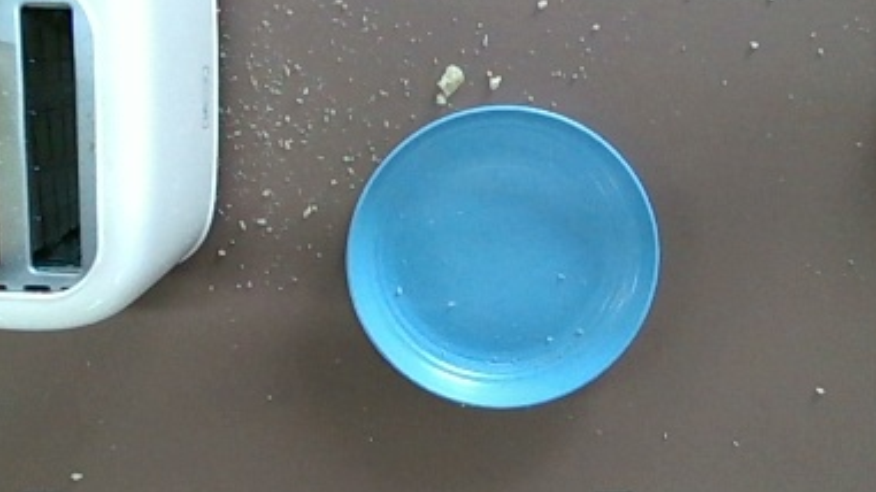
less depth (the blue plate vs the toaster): the toaster
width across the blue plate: 8 inches
